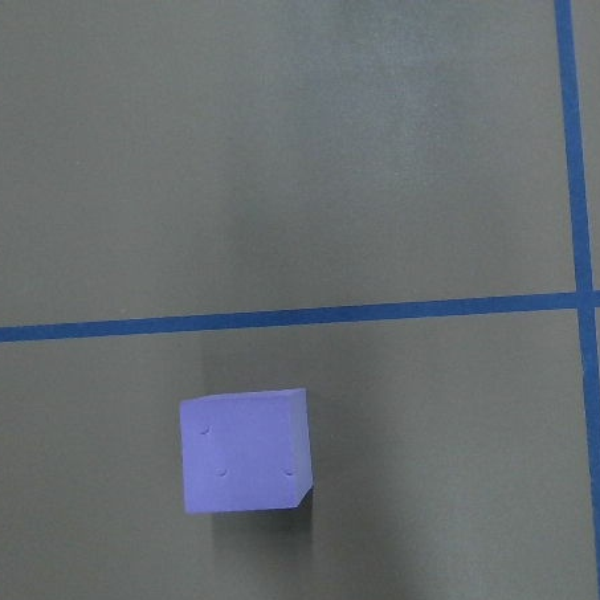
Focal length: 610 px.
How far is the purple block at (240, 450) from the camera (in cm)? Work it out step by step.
True span ≈ 7.2 cm
Edge pixels: (183, 454), (309, 447)
Apparent span = √((309 - 183)² + (454 - 447)²) = 126 px
Distance from the camera = focal length × true span / apparent span = 610 × 7.2 / 126 = 34.9 cm
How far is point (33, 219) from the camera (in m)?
0.413
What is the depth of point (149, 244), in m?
0.404
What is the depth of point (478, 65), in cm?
39.0
